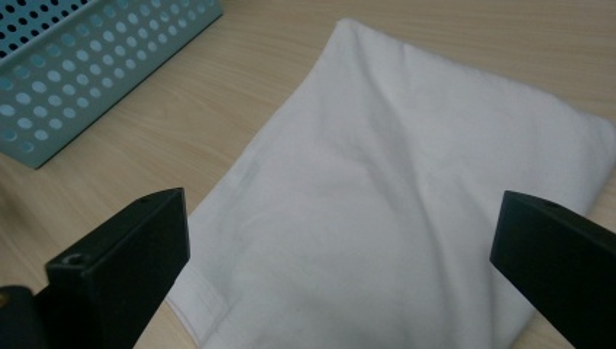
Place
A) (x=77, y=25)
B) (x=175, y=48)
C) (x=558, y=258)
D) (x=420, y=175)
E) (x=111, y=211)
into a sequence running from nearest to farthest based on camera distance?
(x=558, y=258) < (x=420, y=175) < (x=111, y=211) < (x=77, y=25) < (x=175, y=48)

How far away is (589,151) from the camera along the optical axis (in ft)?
0.51

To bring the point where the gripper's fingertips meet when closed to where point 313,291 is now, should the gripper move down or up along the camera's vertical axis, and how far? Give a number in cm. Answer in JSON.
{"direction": "down", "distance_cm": 4.8}

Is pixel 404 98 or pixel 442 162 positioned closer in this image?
pixel 442 162

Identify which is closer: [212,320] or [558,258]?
[558,258]

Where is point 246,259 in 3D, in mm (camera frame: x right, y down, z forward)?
(-32, 45, 167)

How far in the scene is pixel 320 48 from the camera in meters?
0.30

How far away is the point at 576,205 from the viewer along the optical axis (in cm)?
14.8

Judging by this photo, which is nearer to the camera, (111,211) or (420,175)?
(420,175)

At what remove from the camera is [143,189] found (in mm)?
248

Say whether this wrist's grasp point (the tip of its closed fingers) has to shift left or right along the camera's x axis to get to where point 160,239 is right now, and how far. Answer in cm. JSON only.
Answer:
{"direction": "left", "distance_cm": 4.3}

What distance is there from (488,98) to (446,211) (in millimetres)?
76

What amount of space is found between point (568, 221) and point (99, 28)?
0.36m

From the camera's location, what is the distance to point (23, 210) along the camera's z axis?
269mm

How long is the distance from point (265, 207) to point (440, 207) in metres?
0.10

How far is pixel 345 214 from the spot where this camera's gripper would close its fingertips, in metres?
0.06

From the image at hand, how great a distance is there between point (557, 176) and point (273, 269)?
0.15 meters

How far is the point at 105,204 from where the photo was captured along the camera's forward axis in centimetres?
24.8

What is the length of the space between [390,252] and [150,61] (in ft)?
1.07

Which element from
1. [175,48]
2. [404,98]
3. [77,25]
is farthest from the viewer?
[175,48]

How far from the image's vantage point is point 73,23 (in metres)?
0.27

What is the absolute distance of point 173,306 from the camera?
181mm

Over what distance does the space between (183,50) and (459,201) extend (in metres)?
0.34

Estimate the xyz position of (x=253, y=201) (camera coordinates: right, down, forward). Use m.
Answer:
(-0.033, 0.016, 0.192)

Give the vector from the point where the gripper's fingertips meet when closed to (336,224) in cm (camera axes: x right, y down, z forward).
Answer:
(0.6, 2.0, 5.2)

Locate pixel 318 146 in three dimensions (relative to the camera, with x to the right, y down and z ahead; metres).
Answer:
(0.007, -0.017, 0.196)

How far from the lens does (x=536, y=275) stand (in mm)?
77
